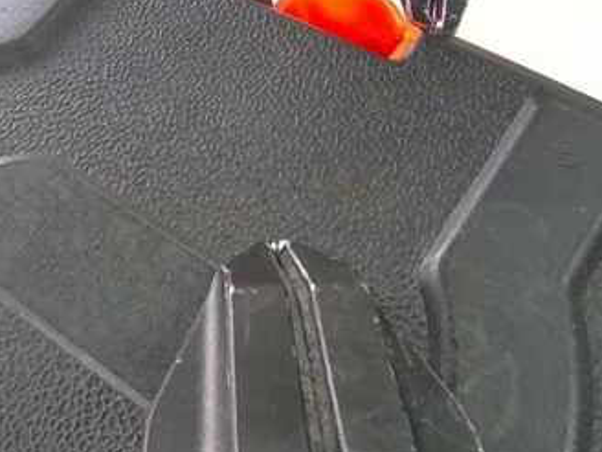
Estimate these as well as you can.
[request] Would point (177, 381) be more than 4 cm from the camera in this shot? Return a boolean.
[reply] True
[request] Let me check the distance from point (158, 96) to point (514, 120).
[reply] 6.0 cm
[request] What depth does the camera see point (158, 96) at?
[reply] Depth: 12.7 cm.
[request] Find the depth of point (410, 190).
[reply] It's about 11.4 cm away.
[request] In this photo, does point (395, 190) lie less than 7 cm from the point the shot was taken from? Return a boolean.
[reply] False
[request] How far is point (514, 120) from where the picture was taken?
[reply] About 12.2 cm from the camera.
